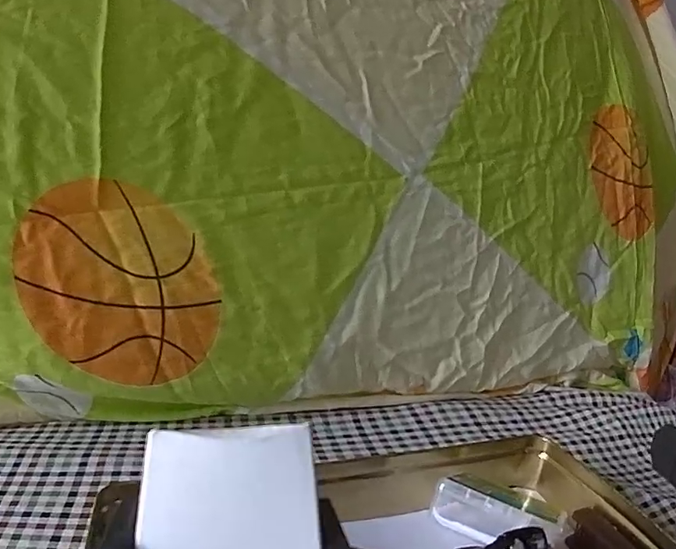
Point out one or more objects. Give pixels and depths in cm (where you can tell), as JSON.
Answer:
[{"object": "gold metal tray", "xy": [534, 451], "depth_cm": 29.0}, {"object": "clear case", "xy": [479, 510]}]

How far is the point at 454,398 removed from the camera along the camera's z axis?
456mm

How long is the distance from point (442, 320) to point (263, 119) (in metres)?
0.228

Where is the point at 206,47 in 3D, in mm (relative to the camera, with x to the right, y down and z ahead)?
(-85, -174, 321)

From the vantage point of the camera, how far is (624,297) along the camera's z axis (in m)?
0.511

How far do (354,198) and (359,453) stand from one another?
0.197 meters

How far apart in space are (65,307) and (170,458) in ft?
0.854

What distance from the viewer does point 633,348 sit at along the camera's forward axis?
52.3cm

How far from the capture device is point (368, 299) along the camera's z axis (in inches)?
15.54

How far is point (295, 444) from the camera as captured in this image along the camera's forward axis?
0.105 meters

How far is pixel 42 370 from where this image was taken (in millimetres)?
305

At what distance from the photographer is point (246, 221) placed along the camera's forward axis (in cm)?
34.8

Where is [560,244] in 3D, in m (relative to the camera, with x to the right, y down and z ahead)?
(0.235, -0.043, 0.468)

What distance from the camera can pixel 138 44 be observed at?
0.990 ft

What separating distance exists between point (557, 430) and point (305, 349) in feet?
0.836

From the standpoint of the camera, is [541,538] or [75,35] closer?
[541,538]

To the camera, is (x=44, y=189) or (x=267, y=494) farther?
(x=44, y=189)

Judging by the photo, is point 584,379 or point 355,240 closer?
point 355,240
